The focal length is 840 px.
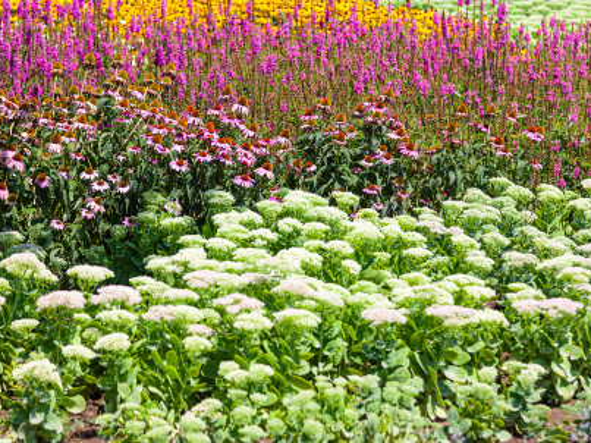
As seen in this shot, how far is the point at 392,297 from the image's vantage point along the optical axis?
15.2ft

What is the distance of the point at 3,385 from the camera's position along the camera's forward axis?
4221 mm

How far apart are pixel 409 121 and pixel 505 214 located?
7.32 ft

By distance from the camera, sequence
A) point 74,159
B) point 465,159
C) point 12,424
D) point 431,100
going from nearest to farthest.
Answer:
point 12,424, point 74,159, point 465,159, point 431,100

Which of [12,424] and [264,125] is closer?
[12,424]

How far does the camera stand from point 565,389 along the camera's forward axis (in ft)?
14.3

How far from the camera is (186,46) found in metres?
9.28

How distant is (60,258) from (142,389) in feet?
5.26

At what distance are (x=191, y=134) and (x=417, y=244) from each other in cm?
183

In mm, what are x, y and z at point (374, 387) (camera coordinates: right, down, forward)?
(360, 759, 3848)

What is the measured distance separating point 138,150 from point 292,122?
2624mm

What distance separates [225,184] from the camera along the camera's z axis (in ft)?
20.1

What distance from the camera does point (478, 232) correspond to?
5.92m

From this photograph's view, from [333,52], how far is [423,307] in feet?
20.1

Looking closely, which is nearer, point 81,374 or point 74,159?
point 81,374

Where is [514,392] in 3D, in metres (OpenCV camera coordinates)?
(1.04, 0.82, 4.08)

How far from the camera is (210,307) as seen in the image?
4.41 metres

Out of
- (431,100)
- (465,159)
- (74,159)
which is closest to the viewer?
(74,159)

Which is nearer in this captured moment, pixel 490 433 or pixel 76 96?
pixel 490 433

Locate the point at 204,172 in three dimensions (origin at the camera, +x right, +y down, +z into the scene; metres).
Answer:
(-0.66, -0.36, 6.09)

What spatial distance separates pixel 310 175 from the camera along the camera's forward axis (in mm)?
6547

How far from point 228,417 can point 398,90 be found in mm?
5503

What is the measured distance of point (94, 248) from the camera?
5.45m
